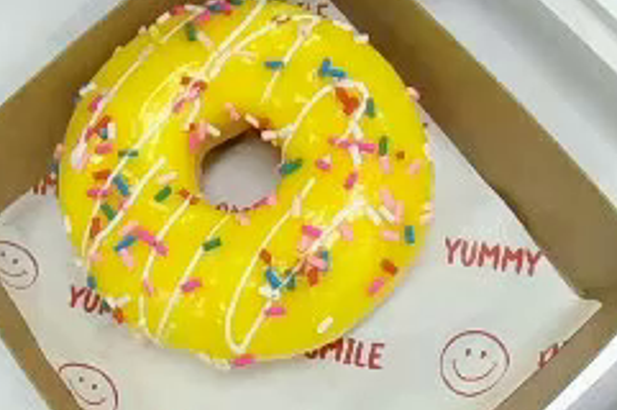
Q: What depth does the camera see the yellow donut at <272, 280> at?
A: about 21.1 centimeters
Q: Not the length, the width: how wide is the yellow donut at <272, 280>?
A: about 9.0 centimeters
